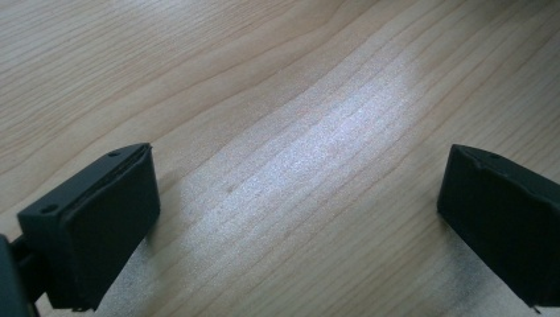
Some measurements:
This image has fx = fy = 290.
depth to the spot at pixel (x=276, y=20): 0.131m
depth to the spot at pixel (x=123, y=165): 0.071m
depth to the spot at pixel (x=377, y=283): 0.088m
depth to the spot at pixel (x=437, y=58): 0.124m
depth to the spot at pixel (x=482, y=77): 0.120m
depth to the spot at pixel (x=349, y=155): 0.105m
